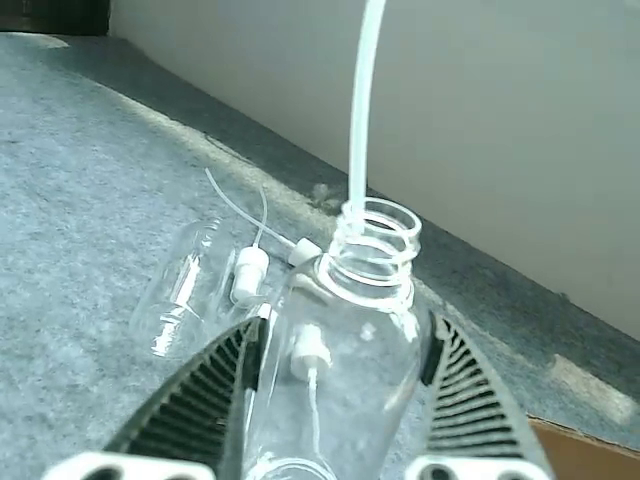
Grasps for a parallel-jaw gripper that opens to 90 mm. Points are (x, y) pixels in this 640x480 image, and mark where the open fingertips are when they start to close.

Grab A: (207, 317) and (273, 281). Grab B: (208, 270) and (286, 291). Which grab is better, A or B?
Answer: B

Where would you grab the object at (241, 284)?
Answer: [[216, 274], [277, 291]]

